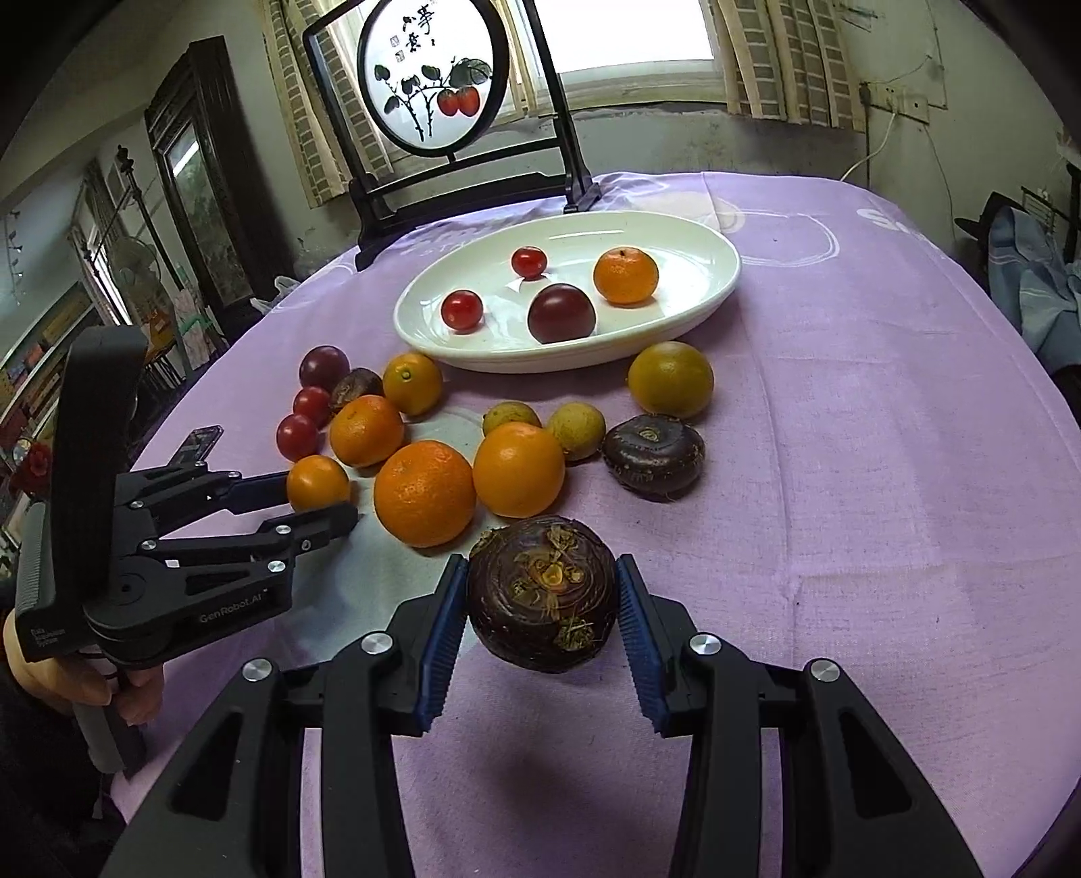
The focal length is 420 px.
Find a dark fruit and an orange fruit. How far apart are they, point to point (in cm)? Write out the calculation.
Dark fruit: pixel (542, 592), depth ≈ 10.2 cm
Orange fruit: pixel (425, 498), depth ≈ 15.7 cm
Offset in the image plane ≈ 4.9 cm
Depth offset = 15.7 − 10.2 = 5.5 cm
Total distance = √(offset in the image plane² + depth offset²) = √(4.9² + 5.5²) = 7.4 cm
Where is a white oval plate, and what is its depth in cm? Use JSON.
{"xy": [700, 263], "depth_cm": 27.6}
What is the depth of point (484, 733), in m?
0.117
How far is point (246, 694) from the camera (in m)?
0.051
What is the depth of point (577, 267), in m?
0.327
